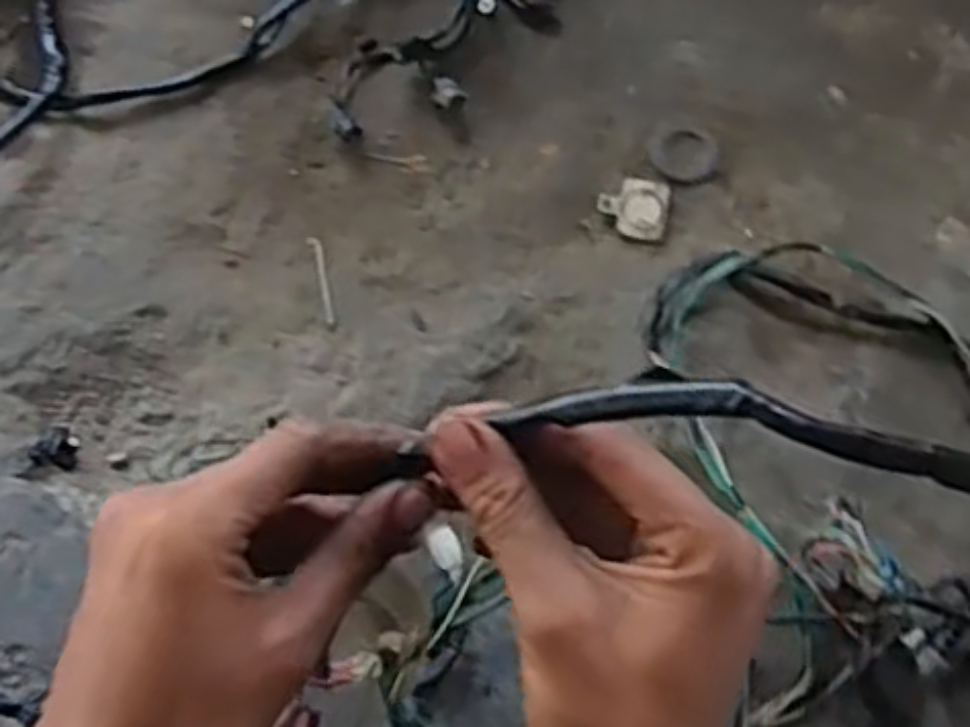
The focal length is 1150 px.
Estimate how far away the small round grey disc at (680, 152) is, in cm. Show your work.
Edge pixels: (648, 156), (720, 156)
Physical size ≈ 5.8 cm
Apparent size = 720 − 648 = 72 px
Distance from the camera = focal length × physical size / apparent size = 1150 × 5.8 / 72 = 92.6 cm
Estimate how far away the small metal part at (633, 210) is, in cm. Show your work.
Edge pixels: (596, 208), (671, 208)
Physical size ≈ 5.9 cm
Apparent size = 671 − 596 = 75 px
Distance from the camera = focal length × physical size / apparent size = 1150 × 5.9 / 75 = 90.5 cm
